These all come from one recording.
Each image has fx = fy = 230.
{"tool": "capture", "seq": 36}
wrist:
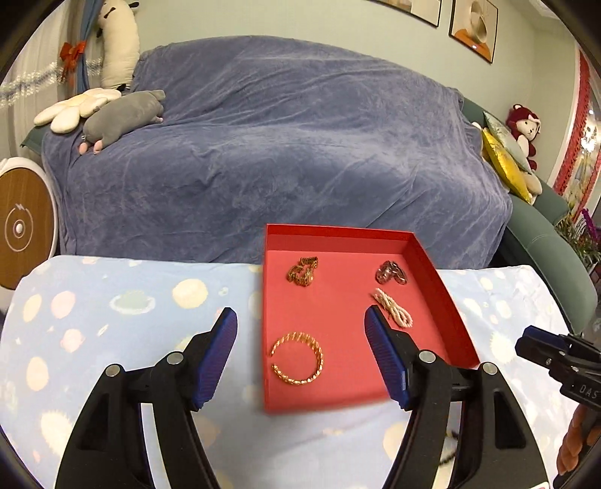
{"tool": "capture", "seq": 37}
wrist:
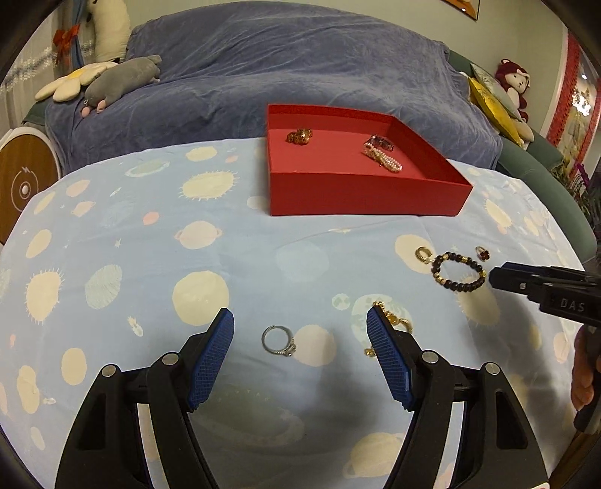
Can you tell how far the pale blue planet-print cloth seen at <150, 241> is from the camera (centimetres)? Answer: 18.7 cm.
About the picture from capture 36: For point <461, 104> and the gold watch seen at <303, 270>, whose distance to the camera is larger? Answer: Point <461, 104>.
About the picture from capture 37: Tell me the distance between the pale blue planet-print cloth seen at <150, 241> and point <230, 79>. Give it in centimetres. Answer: 87.6 cm.
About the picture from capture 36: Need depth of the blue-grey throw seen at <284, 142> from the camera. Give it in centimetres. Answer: 72.0 cm.
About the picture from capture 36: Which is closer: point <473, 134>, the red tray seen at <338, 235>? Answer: The red tray seen at <338, 235>.
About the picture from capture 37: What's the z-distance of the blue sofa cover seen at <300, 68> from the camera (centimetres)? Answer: 83.6 cm.
